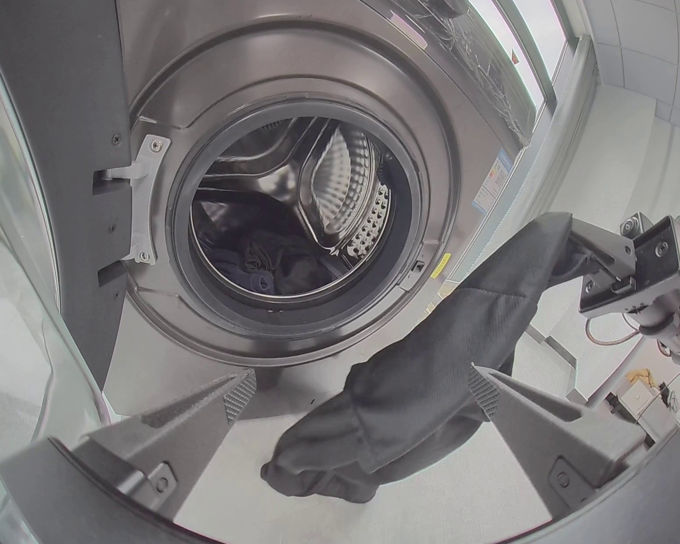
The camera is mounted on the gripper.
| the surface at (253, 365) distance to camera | 13.7 in |
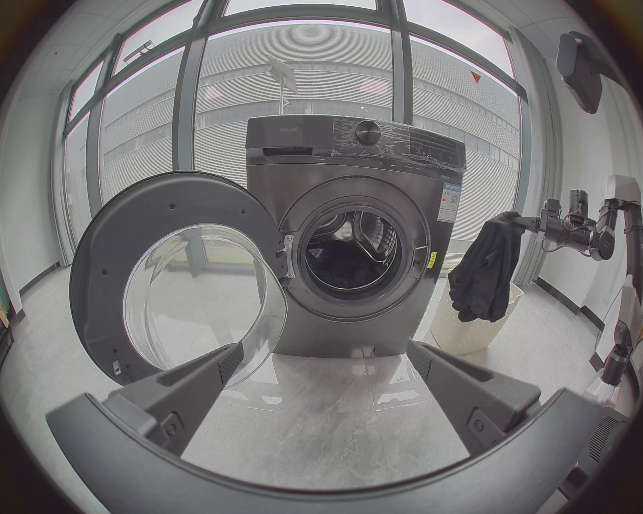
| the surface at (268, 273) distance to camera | 12.7 in |
